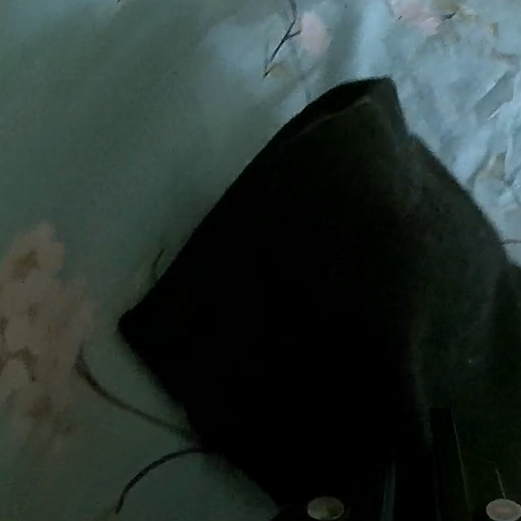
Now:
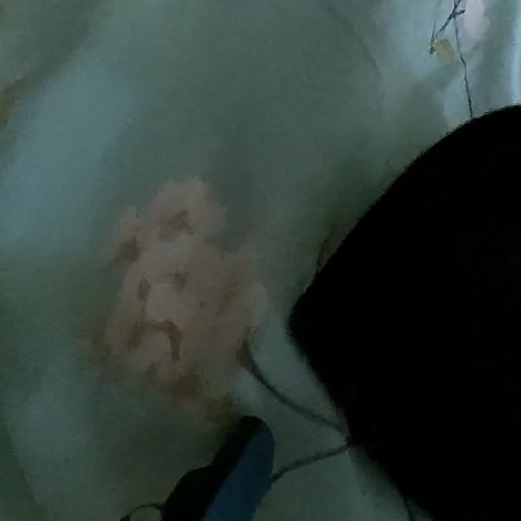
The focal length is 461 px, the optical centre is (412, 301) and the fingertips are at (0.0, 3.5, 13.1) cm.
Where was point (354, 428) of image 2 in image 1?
[196, 427]
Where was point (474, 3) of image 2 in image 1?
[312, 23]
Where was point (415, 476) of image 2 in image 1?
[266, 470]
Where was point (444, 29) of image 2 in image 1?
[278, 52]
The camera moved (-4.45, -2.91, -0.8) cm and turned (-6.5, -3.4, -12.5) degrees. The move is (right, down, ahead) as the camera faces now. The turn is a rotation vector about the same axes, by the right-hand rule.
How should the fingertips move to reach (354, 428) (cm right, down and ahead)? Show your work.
Same point in image 1: (196, 427)
Lens distortion: too large to triangulate
Depth by eye ≈ 14.3 cm
Right of the camera = (x − centre x) × depth ÷ focal length = (354 − 412) × 14.3 ÷ 461 = -1.8 cm
Down from the camera = (y − centre y) × depth ÷ focal length = (428 − 301) × 14.3 ÷ 461 = 3.9 cm
Offset = (right, down, depth) − fingertips = (-1.8, 3.9, 14.3) − (0.0, 3.5, 13.1) = (-1.8, 0.4, 1.2) cm
Between the fingers? maybe
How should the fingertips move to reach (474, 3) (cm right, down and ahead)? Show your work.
Same point in image 1: (312, 23)
Lens distortion: too large to triangulate
Depth by eye ≈ 23.5 cm
Right of the camera ≈ 3.7 cm
Down from the camera ≈ -18.1 cm
Offset = (right, down, depth) − fingertips = (3.7, -18.1, 23.5) − (0.0, 3.5, 13.1) = (3.7, -21.6, 10.4) cm
Between the fingers? no
